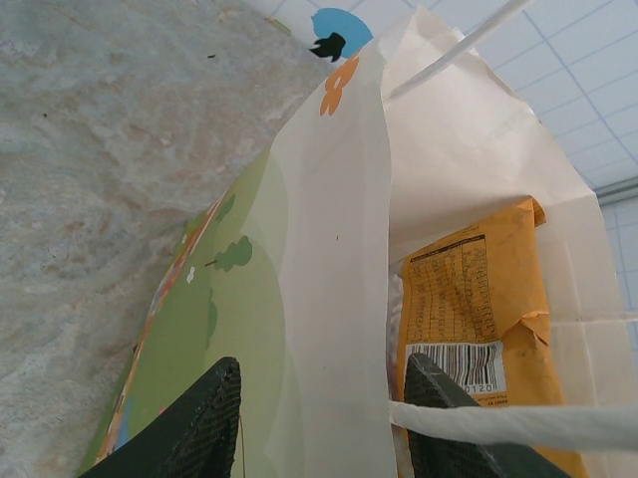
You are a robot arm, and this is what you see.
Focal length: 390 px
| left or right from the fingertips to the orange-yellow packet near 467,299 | right |
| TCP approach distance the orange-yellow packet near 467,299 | 9 cm |
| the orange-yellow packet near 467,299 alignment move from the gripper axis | 7 cm right and 4 cm down |
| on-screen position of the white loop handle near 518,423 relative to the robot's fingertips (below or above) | below |
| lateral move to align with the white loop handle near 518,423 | 3 cm right |
